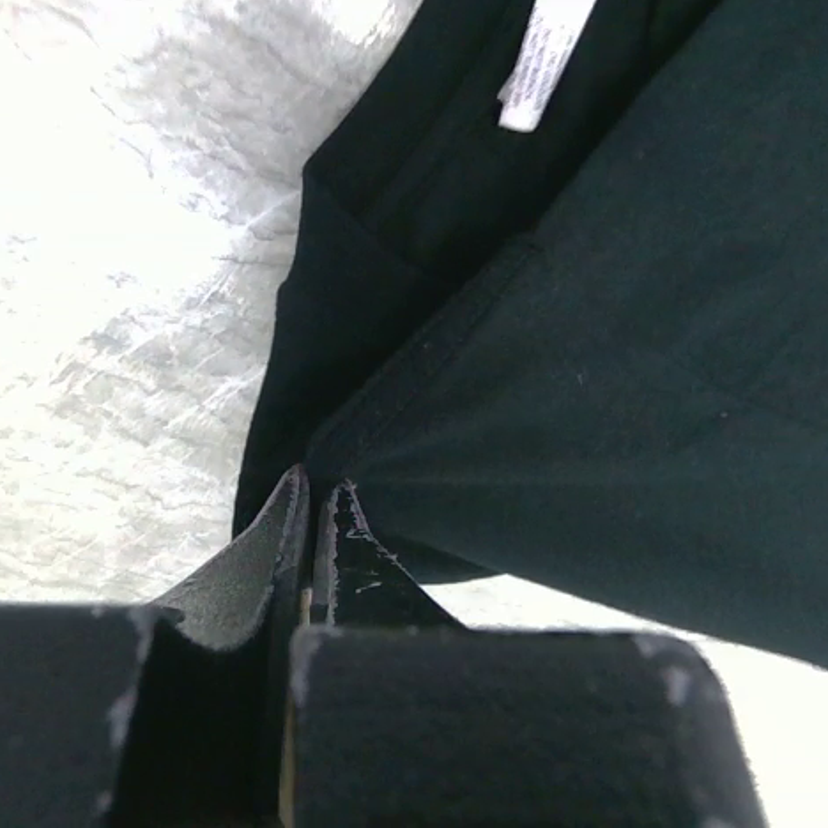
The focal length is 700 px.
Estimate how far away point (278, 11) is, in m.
0.163
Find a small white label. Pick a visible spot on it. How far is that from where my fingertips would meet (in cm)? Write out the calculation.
Where the fingertips would meet: at (322, 490), depth ≈ 14.9 cm
Small white label: at (561, 9), depth ≈ 15.9 cm
Ahead = object depth − fingertip depth = 15.9 − 14.9 = 1.0 cm
Right of the fingertips ≈ 5.5 cm
Down from the fingertips ≈ -11.0 cm
Distance = √(ahead² + right² + down²) = √(1.0² + 5.5² + (-11.0)²) = 12.3 cm
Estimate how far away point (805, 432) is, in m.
0.192
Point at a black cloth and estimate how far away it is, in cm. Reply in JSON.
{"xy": [644, 413], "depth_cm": 18.5}
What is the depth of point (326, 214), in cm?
17.0
